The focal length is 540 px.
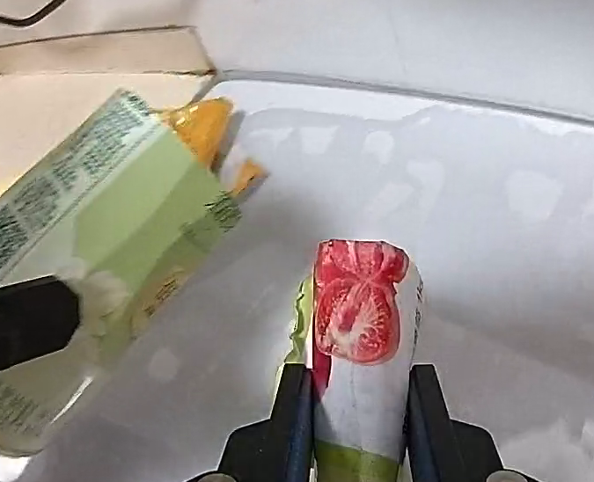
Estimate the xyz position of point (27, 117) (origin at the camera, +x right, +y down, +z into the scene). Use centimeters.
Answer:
(-26.0, -11.8, 47.0)

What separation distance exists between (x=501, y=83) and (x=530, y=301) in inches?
4.62

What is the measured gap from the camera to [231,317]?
0.827ft

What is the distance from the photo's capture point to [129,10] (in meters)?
0.36

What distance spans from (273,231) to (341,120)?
0.258 ft

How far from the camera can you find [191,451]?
0.22 m

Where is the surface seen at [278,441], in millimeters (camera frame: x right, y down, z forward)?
(-4, 35, 91)

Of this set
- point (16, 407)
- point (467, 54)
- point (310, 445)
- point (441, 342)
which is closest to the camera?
point (310, 445)

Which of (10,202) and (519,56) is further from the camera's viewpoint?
(519,56)

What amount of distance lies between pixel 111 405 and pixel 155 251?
0.14m

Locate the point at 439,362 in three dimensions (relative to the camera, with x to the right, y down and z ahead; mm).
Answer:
(55, 48, 205)

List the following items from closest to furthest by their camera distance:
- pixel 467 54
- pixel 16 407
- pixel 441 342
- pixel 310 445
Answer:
pixel 310 445, pixel 16 407, pixel 441 342, pixel 467 54

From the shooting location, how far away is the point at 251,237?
10.86 inches

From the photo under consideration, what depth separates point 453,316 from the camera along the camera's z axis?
0.21m

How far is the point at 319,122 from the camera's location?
0.31 metres

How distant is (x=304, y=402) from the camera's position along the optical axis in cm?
10.5

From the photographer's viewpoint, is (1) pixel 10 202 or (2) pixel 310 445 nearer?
(2) pixel 310 445

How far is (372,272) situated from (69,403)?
0.329ft

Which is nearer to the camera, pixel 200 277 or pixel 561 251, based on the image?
pixel 561 251

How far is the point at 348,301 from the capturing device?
11.1cm

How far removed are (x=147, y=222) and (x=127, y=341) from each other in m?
0.04

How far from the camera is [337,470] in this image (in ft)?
0.34

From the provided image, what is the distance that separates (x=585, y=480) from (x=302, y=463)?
0.13 metres
